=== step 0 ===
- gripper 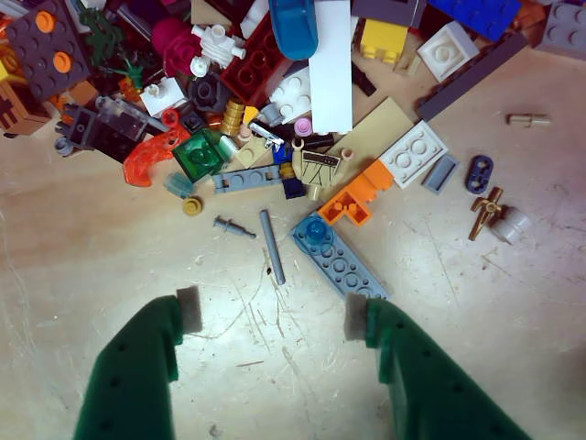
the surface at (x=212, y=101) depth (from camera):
12.7 centimetres
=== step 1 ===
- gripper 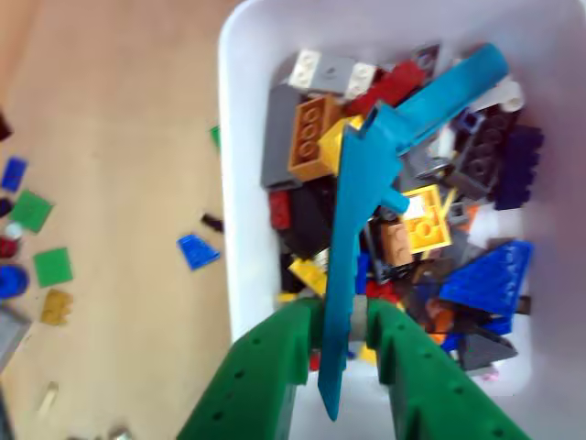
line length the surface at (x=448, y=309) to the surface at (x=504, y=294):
3.6 centimetres
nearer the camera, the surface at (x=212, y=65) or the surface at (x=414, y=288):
the surface at (x=414, y=288)
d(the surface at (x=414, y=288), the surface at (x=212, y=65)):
24.8 centimetres
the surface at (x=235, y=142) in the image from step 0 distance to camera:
13.8 centimetres
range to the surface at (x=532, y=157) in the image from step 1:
20.3 centimetres
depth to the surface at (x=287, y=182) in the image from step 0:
13.7 centimetres
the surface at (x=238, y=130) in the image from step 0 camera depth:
13.5 centimetres
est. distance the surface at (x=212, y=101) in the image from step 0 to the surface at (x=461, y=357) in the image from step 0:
15.7 centimetres
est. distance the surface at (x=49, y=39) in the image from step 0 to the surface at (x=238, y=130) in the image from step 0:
8.1 centimetres
